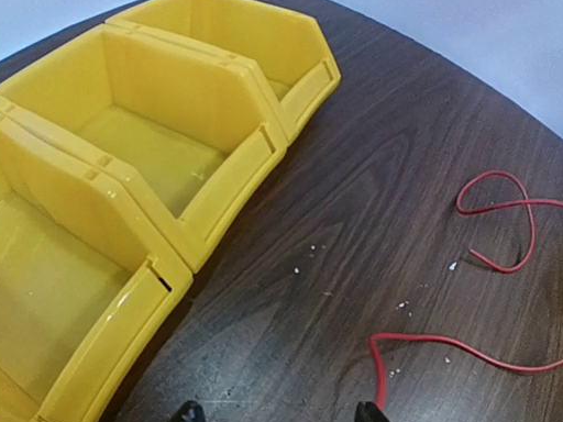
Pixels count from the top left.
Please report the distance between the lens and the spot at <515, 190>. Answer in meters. ~0.338 meters
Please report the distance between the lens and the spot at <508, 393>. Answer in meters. ~0.204 meters
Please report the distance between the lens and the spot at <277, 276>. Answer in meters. ~0.233 meters
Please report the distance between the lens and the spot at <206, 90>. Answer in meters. ~0.247 meters
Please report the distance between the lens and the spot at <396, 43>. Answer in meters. ~0.490 meters
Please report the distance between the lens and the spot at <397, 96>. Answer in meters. ~0.395 meters
